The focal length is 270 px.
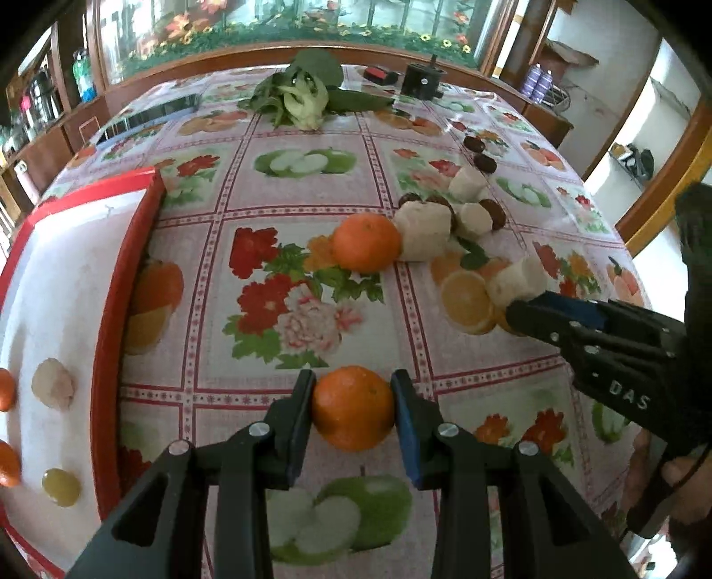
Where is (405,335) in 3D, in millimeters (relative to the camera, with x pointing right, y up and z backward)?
(29, -15, -145)

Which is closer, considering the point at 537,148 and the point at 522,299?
the point at 522,299

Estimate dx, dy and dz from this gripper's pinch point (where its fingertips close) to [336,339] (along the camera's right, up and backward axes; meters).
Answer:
(-0.008, 0.018, -0.008)

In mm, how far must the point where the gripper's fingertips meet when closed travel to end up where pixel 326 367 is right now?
14

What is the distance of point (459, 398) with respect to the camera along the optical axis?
0.13 metres

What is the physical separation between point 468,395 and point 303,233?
5.42 inches

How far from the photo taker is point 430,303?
15.7cm

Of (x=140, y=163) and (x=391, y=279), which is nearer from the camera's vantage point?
(x=391, y=279)

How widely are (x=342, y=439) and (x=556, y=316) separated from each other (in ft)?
0.39

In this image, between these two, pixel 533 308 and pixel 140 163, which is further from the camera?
pixel 140 163

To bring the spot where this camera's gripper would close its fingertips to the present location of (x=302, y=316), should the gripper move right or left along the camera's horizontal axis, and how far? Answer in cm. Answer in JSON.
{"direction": "left", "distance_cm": 2.6}

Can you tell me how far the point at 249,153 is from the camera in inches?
8.12

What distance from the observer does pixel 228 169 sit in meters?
0.19

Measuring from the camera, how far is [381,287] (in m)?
0.16

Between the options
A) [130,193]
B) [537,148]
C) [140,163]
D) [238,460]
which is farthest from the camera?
[537,148]

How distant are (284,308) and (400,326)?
0.207ft

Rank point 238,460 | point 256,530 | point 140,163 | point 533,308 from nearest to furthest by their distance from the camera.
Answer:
point 256,530 → point 238,460 → point 533,308 → point 140,163

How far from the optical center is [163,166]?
192mm

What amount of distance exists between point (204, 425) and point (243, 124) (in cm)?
29.2

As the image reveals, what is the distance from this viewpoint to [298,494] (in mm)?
100

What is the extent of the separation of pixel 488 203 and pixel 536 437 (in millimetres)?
175

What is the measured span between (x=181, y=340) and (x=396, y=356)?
0.12m

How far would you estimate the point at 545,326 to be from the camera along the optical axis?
0.389 feet

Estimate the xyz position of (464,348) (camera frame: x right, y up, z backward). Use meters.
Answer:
(0.064, -0.024, -0.146)

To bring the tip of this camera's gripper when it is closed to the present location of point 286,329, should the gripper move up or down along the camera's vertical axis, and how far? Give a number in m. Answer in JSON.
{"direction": "up", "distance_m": 0.023}

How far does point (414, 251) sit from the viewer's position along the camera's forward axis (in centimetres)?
15.0

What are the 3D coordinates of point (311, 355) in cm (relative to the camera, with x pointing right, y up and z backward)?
(-2.0, -2.4, -13.3)
